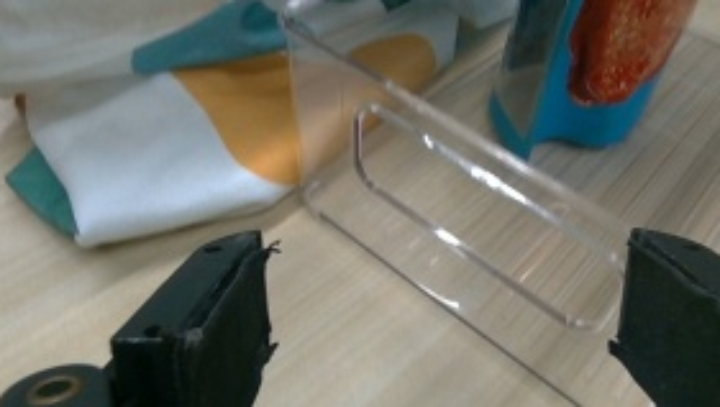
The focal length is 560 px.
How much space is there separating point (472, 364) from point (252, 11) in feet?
0.457

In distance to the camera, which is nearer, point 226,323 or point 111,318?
point 226,323

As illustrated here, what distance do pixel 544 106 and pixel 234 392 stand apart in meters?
0.183

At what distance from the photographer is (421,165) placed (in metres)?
0.230

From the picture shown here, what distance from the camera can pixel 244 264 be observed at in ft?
0.282

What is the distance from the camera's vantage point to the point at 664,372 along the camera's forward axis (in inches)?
3.09

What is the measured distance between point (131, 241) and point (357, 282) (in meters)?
0.081

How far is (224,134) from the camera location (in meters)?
0.206

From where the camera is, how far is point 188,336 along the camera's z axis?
6.7cm

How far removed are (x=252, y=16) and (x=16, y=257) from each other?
0.376 feet

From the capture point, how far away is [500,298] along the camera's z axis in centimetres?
18.7

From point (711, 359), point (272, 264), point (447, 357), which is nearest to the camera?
point (711, 359)

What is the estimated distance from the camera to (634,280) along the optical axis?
0.086m

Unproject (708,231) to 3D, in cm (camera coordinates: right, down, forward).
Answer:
(13.8, 1.1, 20.9)

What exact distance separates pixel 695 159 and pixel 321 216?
6.59 inches

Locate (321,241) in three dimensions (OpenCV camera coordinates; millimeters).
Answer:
(-13, 14, 202)

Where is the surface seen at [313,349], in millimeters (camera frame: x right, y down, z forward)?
(-14, 46, 173)

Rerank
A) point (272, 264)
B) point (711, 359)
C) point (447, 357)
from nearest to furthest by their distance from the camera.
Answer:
point (711, 359)
point (447, 357)
point (272, 264)

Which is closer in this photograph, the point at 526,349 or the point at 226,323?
the point at 226,323

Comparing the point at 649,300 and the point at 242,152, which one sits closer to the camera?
the point at 649,300

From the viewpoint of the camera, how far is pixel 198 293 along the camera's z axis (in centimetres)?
7.7

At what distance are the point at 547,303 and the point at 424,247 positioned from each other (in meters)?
0.047

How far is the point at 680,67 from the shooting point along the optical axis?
286 millimetres
